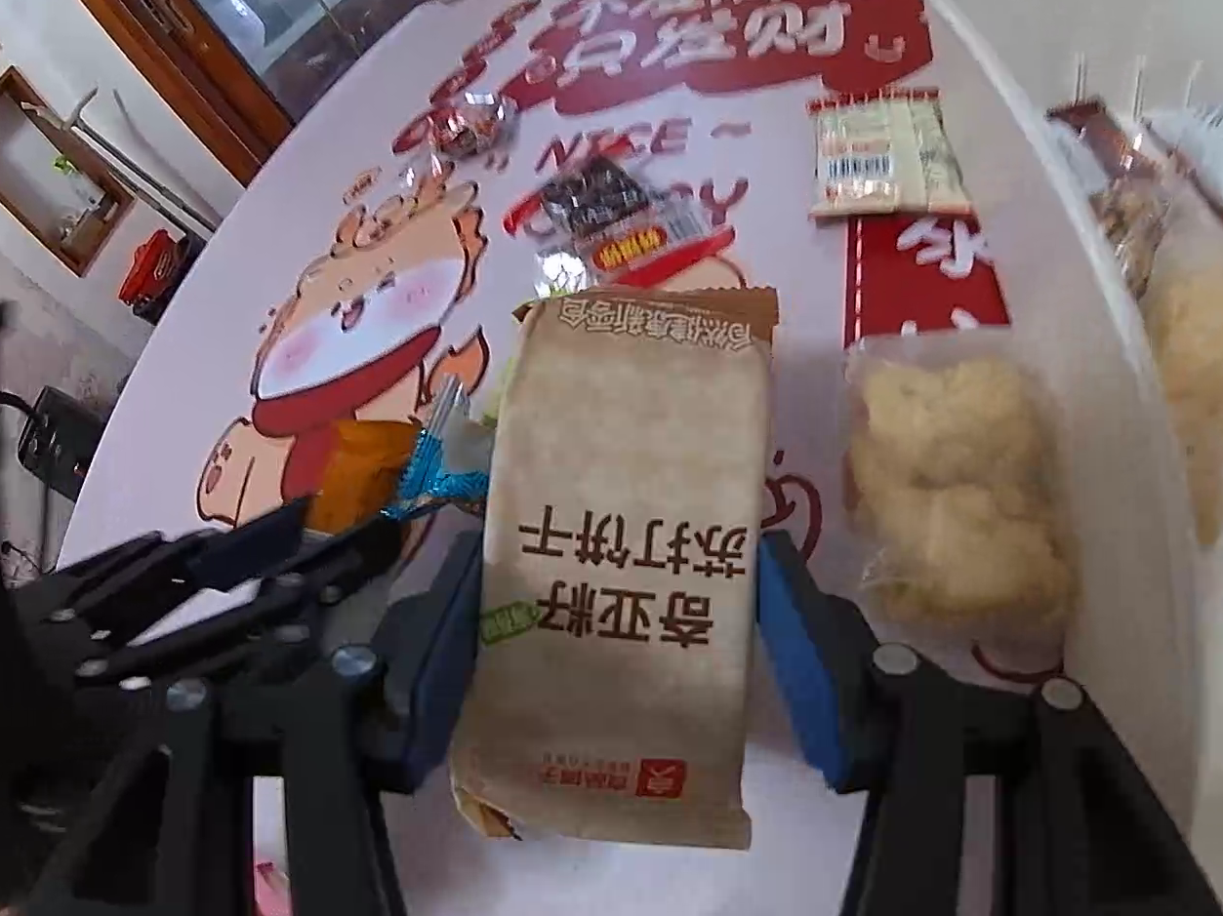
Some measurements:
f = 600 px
Operator: If the brown soda cracker pack gets picked up only if it is not farther from the camera than the dark packet near (599, 206), does the brown soda cracker pack get picked up?
Robot: Yes.
Operator: Suppose the brown soda cracker pack and the dark packet near (599, 206) traded spots. Would the brown soda cracker pack then be farther from the camera than the dark packet near (599, 206)?
Robot: Yes.
Operator: Rejecting the object shown higher in the frame, which of the brown soda cracker pack or the dark packet near (599, 206) would be chosen?
Robot: The brown soda cracker pack.
